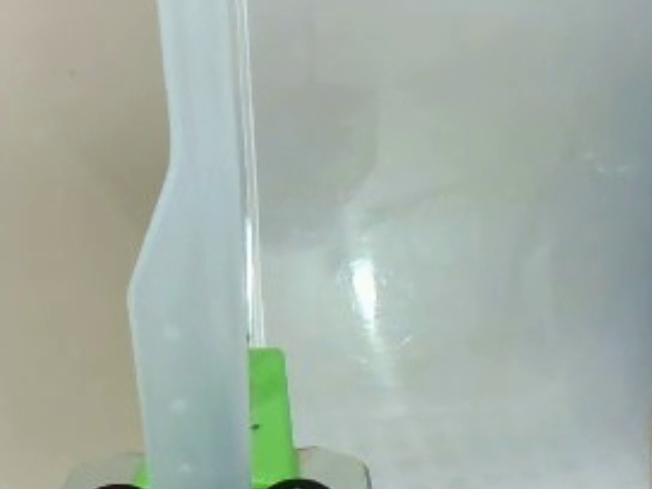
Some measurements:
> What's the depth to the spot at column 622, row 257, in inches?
Around 9.6 inches.
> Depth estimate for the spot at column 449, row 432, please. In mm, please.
Around 272 millimeters.
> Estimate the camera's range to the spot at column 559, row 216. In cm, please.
Around 24.2 centimeters.
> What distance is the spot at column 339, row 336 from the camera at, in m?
Around 0.259 meters.
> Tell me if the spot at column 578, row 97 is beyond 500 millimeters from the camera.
No.
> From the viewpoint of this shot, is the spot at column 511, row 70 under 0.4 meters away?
Yes.
